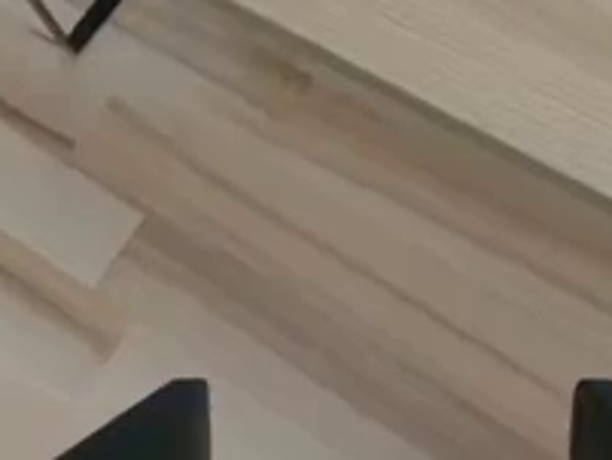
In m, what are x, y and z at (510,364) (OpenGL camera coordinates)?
(0.085, -0.056, -0.409)

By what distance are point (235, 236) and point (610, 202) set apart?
206 millimetres

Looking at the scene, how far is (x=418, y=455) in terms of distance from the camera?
402 mm

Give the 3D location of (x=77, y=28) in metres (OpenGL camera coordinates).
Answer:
(-0.113, 0.099, -0.490)

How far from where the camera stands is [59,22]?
19.49 inches

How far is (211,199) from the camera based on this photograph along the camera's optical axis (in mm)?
454

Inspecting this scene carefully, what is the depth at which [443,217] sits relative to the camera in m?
0.43

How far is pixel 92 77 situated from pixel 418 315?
0.650 feet

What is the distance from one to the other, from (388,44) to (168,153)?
189 millimetres

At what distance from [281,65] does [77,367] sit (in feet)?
0.55

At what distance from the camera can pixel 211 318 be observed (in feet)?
1.43

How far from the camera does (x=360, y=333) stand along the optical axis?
0.42 meters

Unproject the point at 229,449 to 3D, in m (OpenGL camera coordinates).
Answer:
(-0.032, -0.092, -0.414)

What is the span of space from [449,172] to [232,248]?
0.10 m

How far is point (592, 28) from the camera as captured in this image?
29.0 cm

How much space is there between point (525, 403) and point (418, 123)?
13.4 centimetres

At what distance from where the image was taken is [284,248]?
1.446 feet

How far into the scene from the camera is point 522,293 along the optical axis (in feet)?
1.37
